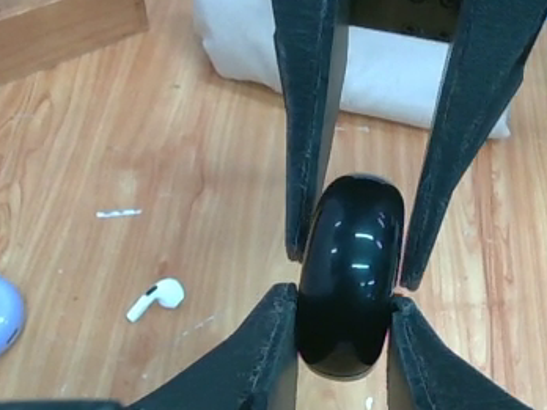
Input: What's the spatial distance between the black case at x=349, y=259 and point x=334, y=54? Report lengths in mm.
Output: Approx. 48 mm.
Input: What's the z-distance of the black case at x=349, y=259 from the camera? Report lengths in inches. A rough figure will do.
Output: Approx. 5 in.
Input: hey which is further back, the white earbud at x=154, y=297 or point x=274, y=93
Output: Point x=274, y=93.
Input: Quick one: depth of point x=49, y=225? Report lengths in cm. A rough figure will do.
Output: Approx. 38 cm.
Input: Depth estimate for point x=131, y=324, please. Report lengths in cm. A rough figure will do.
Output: Approx. 35 cm.
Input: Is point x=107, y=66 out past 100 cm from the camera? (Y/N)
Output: N.
